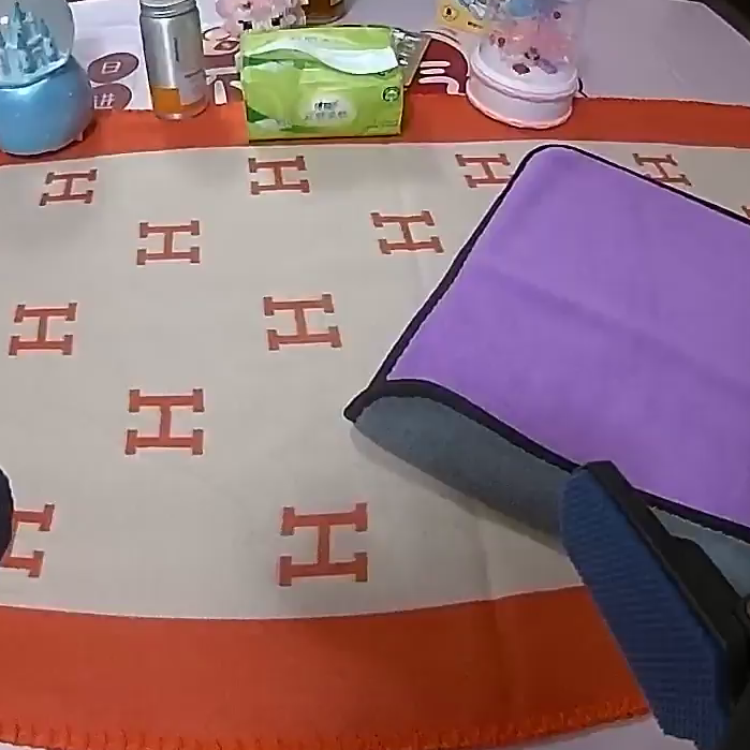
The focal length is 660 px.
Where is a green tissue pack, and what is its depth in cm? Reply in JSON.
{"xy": [310, 83], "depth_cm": 51.7}
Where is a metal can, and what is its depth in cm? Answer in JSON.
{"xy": [173, 44], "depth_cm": 53.6}
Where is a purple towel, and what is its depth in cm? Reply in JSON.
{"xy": [614, 314], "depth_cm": 41.3}
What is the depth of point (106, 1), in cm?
78.5
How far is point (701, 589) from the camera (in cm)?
7.0
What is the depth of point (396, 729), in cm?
25.8
